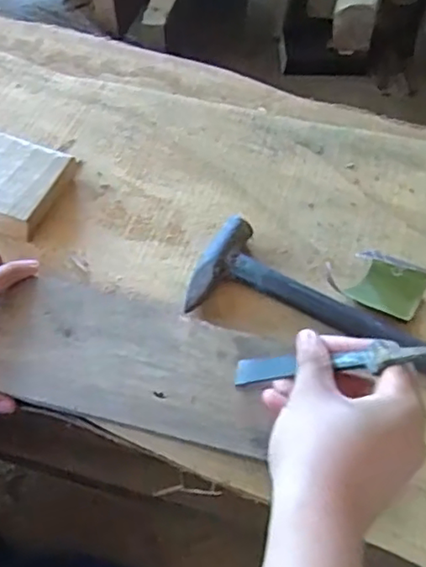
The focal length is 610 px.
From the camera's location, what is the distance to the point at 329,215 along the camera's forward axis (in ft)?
1.85

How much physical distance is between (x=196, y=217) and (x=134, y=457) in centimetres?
26.2

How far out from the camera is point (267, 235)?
0.55 metres

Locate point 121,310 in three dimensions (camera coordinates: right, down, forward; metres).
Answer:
(-0.072, 0.021, 0.480)

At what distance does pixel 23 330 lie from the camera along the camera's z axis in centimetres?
46.5

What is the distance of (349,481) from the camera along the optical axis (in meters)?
0.30

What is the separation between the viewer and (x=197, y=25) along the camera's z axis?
1.19m

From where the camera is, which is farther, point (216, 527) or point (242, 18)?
point (242, 18)

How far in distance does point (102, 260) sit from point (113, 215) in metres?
0.05

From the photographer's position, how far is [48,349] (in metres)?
0.46

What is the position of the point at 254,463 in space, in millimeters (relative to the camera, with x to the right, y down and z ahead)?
(28, 124, 430)

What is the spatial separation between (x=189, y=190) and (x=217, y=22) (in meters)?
0.74

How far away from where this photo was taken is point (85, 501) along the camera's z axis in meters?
0.69

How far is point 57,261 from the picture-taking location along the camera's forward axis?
526 mm

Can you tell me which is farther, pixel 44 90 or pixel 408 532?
pixel 44 90

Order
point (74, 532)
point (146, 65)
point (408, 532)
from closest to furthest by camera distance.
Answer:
point (408, 532) < point (74, 532) < point (146, 65)

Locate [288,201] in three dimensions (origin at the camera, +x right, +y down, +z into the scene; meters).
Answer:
(0.071, -0.078, 0.576)

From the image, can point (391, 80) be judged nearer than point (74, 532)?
No

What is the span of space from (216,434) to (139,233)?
0.20m

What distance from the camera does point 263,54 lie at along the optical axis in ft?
4.10

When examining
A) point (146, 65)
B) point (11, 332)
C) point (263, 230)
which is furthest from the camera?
point (146, 65)

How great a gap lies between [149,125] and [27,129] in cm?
12.2

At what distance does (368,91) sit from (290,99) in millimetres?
552
